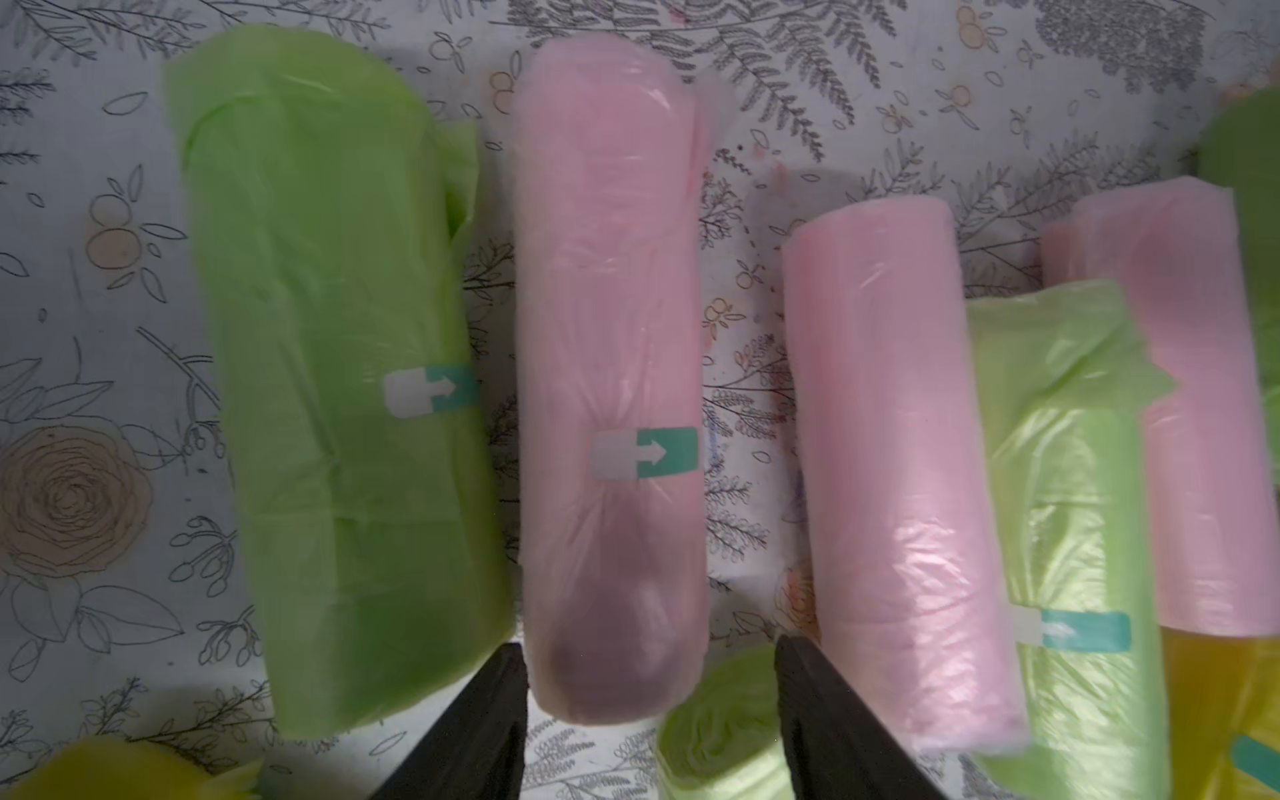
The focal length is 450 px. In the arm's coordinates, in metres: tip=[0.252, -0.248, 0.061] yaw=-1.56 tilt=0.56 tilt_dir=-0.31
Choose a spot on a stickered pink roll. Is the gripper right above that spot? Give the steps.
Stickered pink roll: at (609, 361)
Where the gripper would land: (643, 643)
Offset right in the picture ≈ -0.007 m
Offset up in the picture ≈ 0.059 m
Picture right, in the arm's axes = (cos(yaw), sin(yaw)) = (cos(-1.56), sin(-1.56)) = (0.011, -1.000)
Picture up, in the arm's axes = (-sin(yaw), cos(yaw)) = (1.000, 0.011)
Move = offset right * picture right + offset up * picture up = -0.007 * (0.011, -1.000) + 0.059 * (1.000, 0.011) = (0.059, 0.008) m
New position = tip + move = (0.252, -0.248) + (0.059, 0.008) = (0.311, -0.240) m
Length of the move = sqrt(0.059^2 + 0.008^2) = 0.060 m
Lined up (within 0.02 m)? 0.060 >= 0.02, so no
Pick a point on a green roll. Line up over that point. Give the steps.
Green roll: at (340, 389)
Where the gripper would land: (643, 643)
Offset right in the picture ≈ -0.063 m
Offset up in the picture ≈ 0.053 m
Picture right, in the arm's axes = (cos(yaw), sin(yaw)) = (cos(-1.56), sin(-1.56)) = (0.011, -1.000)
Picture up, in the arm's axes = (-sin(yaw), cos(yaw)) = (1.000, 0.011)
Move = offset right * picture right + offset up * picture up = -0.063 * (0.011, -1.000) + 0.053 * (1.000, 0.011) = (0.052, 0.064) m
New position = tip + move = (0.252, -0.248) + (0.052, 0.064) = (0.304, -0.184) m
Length of the move = sqrt(0.052^2 + 0.064^2) = 0.082 m
Lined up to begin with (within 0.02 m)? 0.082 >= 0.02, so no
